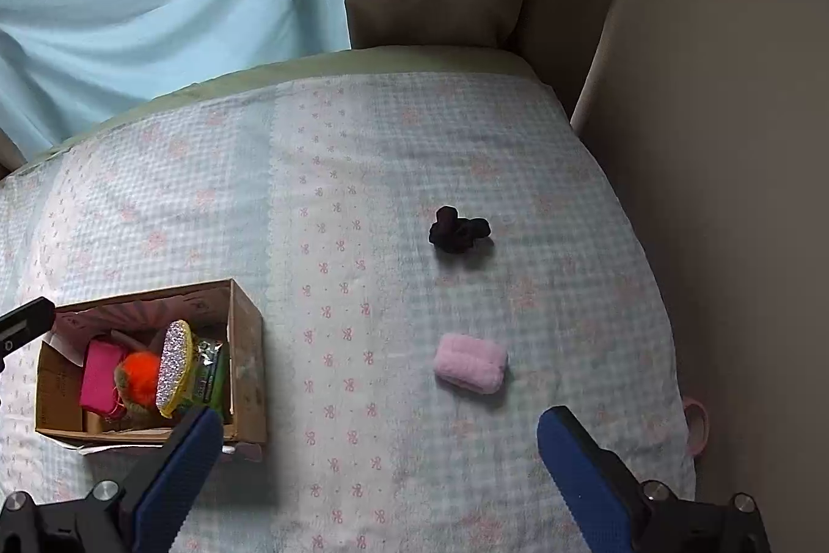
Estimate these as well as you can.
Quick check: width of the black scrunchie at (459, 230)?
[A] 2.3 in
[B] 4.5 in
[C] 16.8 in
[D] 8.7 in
[A]
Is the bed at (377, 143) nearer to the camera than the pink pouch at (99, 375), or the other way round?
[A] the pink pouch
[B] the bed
[A]
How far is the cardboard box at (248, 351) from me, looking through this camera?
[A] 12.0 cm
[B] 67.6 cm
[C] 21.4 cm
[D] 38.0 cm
[D]
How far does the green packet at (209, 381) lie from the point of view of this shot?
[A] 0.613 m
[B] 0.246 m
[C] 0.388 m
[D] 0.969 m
[C]
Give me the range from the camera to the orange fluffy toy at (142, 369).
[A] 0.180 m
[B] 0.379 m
[B]
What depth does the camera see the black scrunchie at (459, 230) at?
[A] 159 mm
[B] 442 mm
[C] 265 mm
[B]
